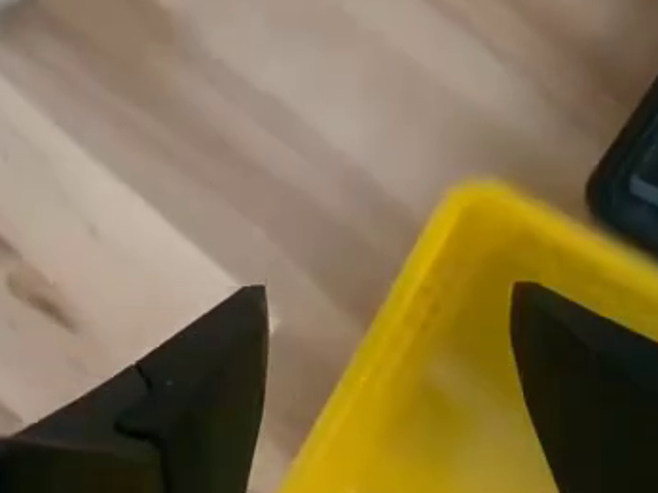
(1) Should the hand be moved left or right to match up with the yellow basket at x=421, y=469?
Solution: Right
(2) distance from camera to the yellow basket?
Solution: Approx. 17.7 centimetres
